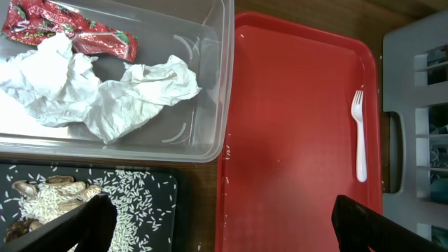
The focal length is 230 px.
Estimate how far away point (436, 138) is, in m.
0.35
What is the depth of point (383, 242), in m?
0.07
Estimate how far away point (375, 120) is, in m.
0.41
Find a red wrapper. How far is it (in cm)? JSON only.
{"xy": [38, 18], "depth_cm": 24.8}
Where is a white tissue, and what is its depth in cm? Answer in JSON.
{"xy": [49, 79], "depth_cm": 23.6}
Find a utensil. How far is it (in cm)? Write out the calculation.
Position in the image: (357, 104)
Edge pixels: (356, 91), (360, 181)
Apparent span = √((360 − 356)² + (181 − 91)²) = 90 px
Actual span ≈ 15.8 cm
Depth = focal length × actual span ÷ apparent span = 230 × 15.8 ÷ 90 = 40.4 cm
